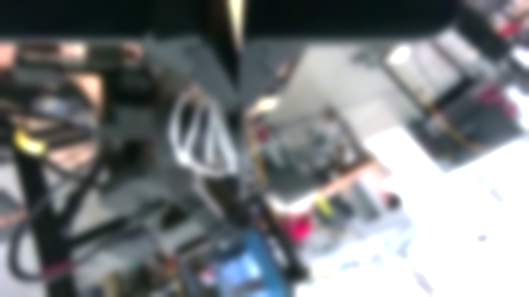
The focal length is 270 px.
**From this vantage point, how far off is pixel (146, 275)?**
About 3.214m from the camera.

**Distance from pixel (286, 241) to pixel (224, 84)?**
It's about 1.125m.

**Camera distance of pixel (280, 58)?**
Close to 0.062m.

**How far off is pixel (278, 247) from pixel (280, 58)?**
That's roughly 1.144m.

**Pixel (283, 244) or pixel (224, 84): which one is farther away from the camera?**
That's pixel (283, 244).

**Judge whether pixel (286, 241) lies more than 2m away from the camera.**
Nope.

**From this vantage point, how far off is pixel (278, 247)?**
Looks like 1.113m.

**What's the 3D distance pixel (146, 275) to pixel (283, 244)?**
approx 2.834m

